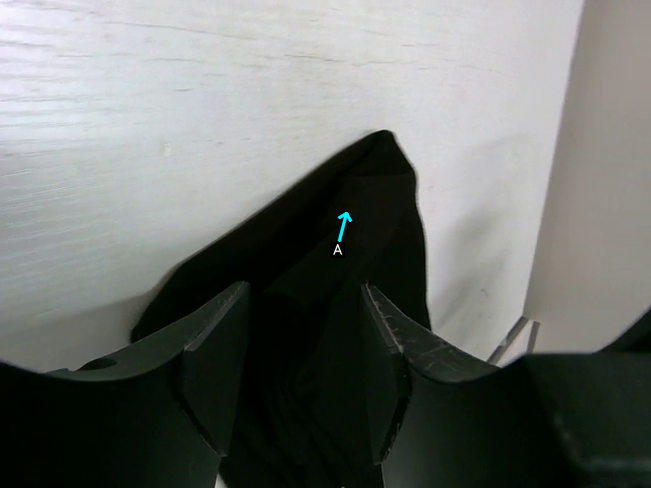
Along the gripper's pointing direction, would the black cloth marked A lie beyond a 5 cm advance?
Yes
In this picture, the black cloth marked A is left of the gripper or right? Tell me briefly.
Right, as far as I can tell.
